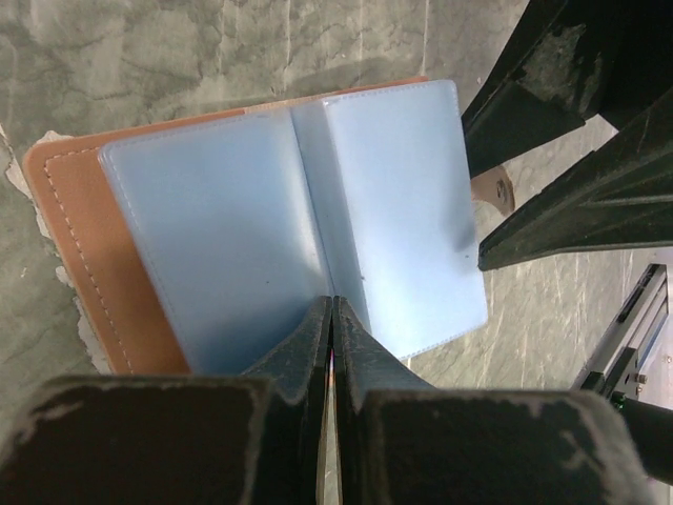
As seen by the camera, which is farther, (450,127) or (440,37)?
(440,37)

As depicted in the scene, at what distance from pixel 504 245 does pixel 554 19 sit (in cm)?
7.4

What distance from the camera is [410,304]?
150mm

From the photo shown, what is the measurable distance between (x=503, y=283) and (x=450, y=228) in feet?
0.39

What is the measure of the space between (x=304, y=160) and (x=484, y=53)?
14.9 cm

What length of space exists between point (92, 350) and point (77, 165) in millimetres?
47

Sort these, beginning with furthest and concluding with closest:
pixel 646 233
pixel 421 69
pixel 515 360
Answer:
pixel 515 360 → pixel 421 69 → pixel 646 233

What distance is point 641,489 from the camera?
0.03 meters

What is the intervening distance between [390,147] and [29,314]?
0.365 feet

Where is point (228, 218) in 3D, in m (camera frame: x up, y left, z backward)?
(0.011, 0.031, -0.119)

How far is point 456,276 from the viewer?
6.19 inches

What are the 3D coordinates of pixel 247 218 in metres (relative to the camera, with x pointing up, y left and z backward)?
(0.011, 0.026, -0.123)

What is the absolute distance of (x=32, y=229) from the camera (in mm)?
96

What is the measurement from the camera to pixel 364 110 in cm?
13.2

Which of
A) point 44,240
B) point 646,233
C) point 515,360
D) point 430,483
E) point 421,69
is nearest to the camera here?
point 430,483

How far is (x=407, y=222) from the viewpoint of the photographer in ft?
0.47

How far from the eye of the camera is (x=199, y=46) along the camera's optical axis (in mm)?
119

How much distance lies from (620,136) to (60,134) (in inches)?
5.66

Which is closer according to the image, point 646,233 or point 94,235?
point 94,235

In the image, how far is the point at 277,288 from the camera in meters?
0.13

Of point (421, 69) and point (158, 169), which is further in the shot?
point (421, 69)

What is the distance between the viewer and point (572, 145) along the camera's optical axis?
315 mm

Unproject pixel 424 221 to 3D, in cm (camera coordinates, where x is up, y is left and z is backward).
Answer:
(1.2, -3.2, -14.7)
